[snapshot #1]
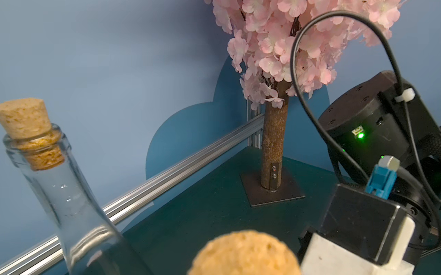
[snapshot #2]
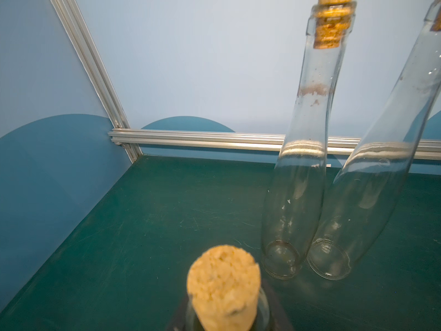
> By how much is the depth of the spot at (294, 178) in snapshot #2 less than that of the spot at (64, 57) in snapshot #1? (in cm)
21.9 centimeters.
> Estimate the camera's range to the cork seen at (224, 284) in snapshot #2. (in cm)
6.7 centimeters.
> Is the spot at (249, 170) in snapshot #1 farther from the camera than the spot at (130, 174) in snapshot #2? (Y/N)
Y.
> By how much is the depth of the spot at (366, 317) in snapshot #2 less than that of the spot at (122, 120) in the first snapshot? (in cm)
24.3 centimeters.
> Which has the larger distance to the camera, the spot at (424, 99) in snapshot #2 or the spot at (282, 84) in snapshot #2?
The spot at (282, 84) in snapshot #2.
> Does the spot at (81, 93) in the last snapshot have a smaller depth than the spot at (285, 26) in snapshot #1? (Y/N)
N.
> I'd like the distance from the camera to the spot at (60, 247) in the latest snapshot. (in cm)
39.1 centimeters.
